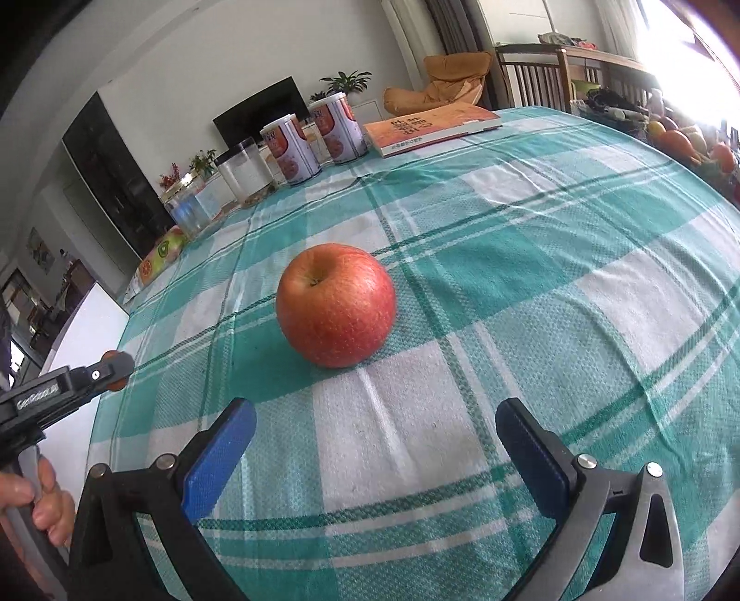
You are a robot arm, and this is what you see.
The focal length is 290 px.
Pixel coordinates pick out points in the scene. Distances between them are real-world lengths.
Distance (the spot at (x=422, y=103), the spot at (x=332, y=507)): 211.8 centimeters.
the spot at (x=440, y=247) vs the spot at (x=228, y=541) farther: The spot at (x=440, y=247).
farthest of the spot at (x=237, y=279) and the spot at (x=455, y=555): The spot at (x=237, y=279).
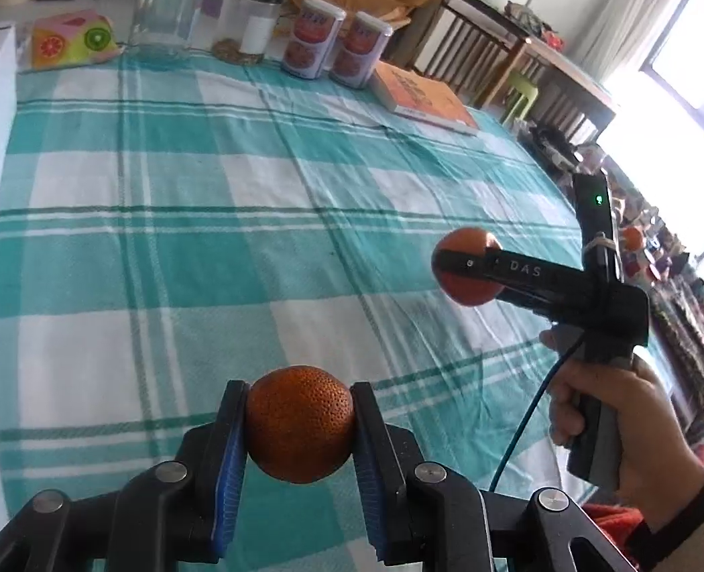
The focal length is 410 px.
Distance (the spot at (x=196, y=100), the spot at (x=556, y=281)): 41.2 centimeters.
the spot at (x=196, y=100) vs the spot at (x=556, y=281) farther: The spot at (x=196, y=100).
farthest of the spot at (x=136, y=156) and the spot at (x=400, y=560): The spot at (x=136, y=156).
